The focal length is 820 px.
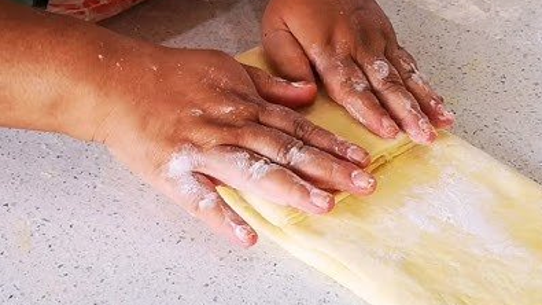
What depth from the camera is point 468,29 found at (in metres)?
1.00

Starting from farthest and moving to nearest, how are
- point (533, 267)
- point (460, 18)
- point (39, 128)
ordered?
point (460, 18)
point (39, 128)
point (533, 267)

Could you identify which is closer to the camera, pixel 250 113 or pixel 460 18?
pixel 250 113

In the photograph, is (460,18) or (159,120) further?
(460,18)

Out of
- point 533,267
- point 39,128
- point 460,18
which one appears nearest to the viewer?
point 533,267

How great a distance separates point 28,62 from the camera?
760mm

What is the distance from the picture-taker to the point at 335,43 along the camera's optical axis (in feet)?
2.77

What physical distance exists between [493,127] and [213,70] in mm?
308

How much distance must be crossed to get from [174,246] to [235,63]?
18 cm

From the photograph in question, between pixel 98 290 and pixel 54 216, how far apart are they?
0.10 m

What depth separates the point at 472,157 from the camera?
764mm

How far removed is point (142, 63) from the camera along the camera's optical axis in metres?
0.78

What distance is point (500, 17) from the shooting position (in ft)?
3.34

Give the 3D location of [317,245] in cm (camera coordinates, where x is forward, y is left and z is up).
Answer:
(70, -4, -8)

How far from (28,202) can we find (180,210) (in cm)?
15

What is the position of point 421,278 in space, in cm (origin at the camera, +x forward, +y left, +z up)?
(67, -12, -10)

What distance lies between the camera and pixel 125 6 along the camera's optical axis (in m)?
1.02

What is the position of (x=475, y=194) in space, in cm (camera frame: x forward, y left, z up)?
(73, -19, -4)

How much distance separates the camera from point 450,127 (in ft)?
2.67

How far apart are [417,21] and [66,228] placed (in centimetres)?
49

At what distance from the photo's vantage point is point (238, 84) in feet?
2.56

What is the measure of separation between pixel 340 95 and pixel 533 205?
0.69 feet

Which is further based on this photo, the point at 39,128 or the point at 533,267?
the point at 39,128
